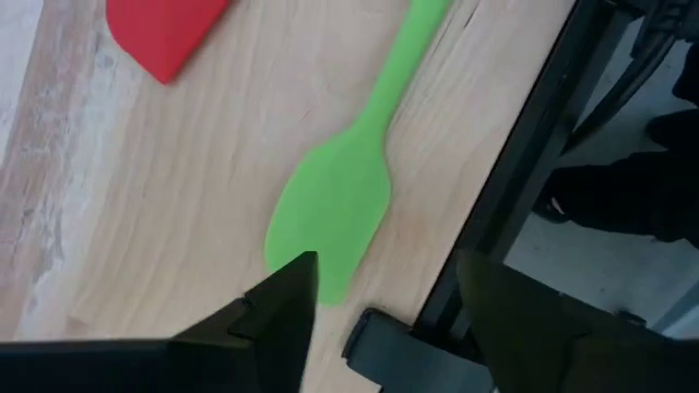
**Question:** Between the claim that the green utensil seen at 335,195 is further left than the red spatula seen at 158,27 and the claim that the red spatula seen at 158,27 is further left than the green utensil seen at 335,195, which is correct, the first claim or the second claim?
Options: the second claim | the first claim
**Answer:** the second claim

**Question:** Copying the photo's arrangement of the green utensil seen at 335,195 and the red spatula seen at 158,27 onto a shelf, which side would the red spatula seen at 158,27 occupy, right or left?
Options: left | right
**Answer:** left

